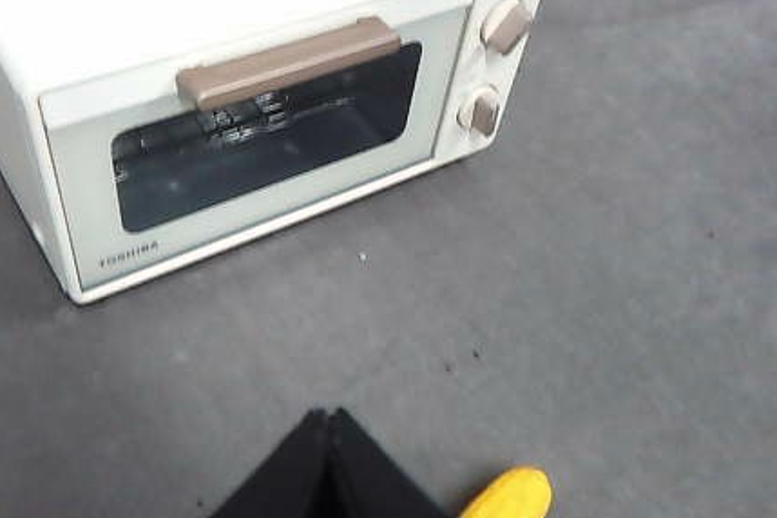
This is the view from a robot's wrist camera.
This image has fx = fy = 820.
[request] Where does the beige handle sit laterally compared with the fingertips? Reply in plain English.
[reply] Probably 53 mm to the left.
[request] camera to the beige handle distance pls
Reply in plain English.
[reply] It's roughly 447 mm from the lens.
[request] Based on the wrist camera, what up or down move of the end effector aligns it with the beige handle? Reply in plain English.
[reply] That's 12 mm up, gripper frame.
